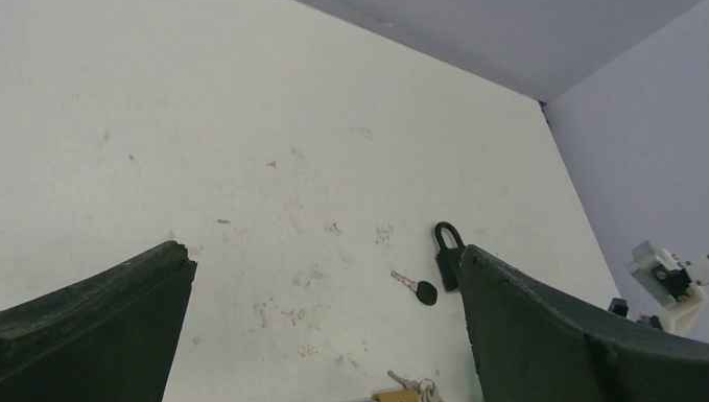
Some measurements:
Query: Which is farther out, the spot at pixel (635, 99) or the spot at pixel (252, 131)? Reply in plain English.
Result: The spot at pixel (635, 99), by depth.
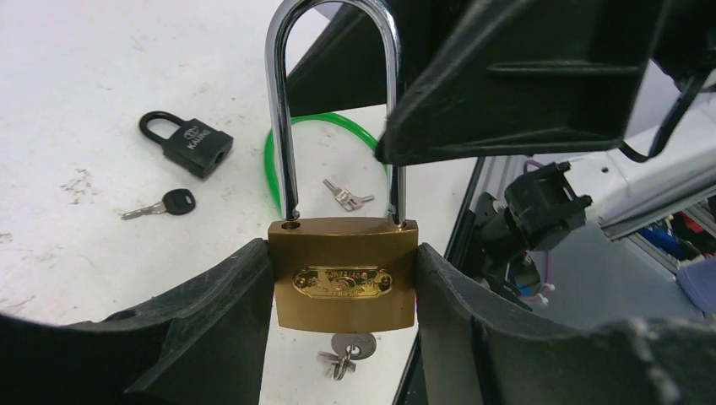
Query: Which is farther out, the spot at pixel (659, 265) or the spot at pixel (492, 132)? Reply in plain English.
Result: The spot at pixel (659, 265), by depth.
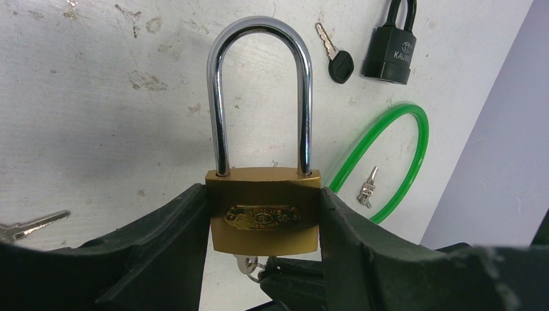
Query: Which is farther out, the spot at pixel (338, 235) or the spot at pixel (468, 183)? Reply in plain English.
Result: The spot at pixel (468, 183), by depth.
